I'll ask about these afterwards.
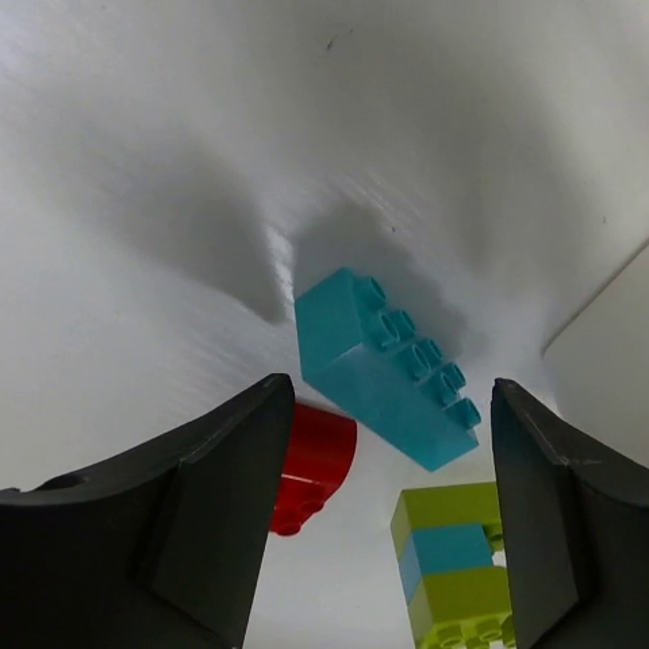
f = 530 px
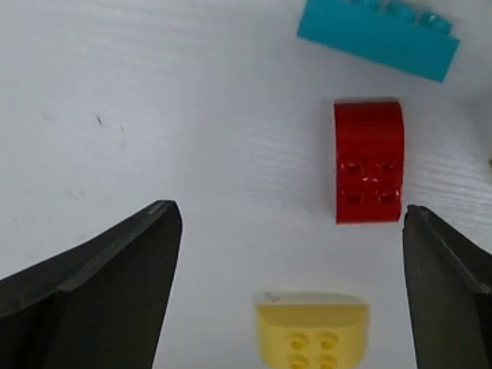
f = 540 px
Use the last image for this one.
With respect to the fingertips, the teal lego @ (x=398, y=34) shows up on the right side of the frame.
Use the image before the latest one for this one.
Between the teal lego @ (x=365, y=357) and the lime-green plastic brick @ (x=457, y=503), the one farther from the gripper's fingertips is the lime-green plastic brick.
